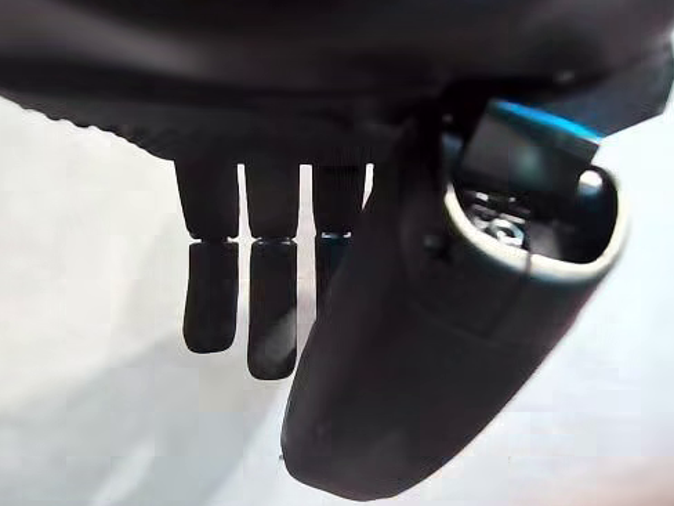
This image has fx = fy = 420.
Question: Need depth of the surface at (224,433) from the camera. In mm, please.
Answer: 230mm.

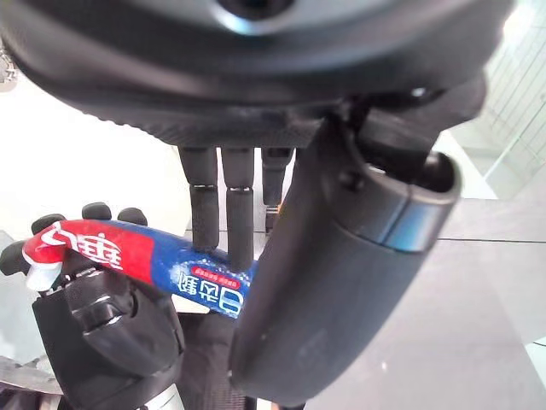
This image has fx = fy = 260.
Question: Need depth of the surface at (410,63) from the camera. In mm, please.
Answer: 43mm.

